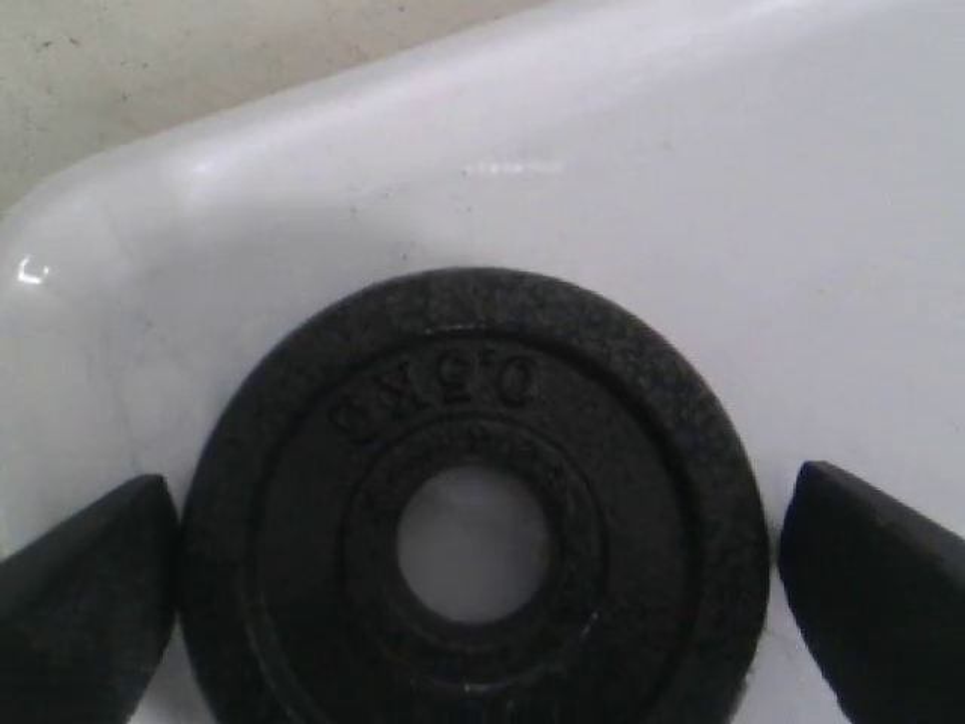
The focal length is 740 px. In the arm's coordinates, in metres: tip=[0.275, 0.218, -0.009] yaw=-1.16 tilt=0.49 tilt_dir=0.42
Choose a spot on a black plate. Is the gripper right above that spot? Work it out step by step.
Black plate: pixel (474, 512)
Where the gripper would land: (489, 538)
Error right in the picture ≈ -0.002 m
Error up in the picture ≈ 0.004 m
Picture right, in the arm's axes = (cos(yaw), sin(yaw)) = (cos(-1.16), sin(-1.16)) = (0.399, -0.917)
Picture up, in the arm's axes = (-sin(yaw), cos(yaw)) = (0.917, 0.399)
Move = error right * picture right + error up * picture up = -0.002 * (0.399, -0.917) + 0.004 * (0.917, 0.399) = (0.003, 0.003) m
Target = tip + move = (0.275, 0.218) + (0.003, 0.003) = (0.278, 0.221) m
Length of the move = sqrt(0.003^2 + 0.003^2) = 0.004 m
Lined up (within 0.02 m)? 0.004 < 0.02, so yes
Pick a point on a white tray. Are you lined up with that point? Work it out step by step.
White tray: pixel (605, 183)
Where the gripper would land: (489, 538)
Error right in the picture ≈ 0.020 m
Error up in the picture ≈ 0.060 m
Picture right, in the arm's axes = (cos(yaw), sin(yaw)) = (cos(-1.16), sin(-1.16)) = (0.399, -0.917)
Picture up, in the arm's axes = (-sin(yaw), cos(yaw)) = (0.917, 0.399)
Move = error right * picture right + error up * picture up = 0.020 * (0.399, -0.917) + 0.060 * (0.917, 0.399) = (0.063, 0.006) m
Target = tip + move = (0.275, 0.218) + (0.063, 0.006) = (0.338, 0.224) m
Length of the move = sqrt(0.063^2 + 0.006^2) = 0.063 m
Lined up (within 0.02 m)? 0.063 >= 0.02, so no
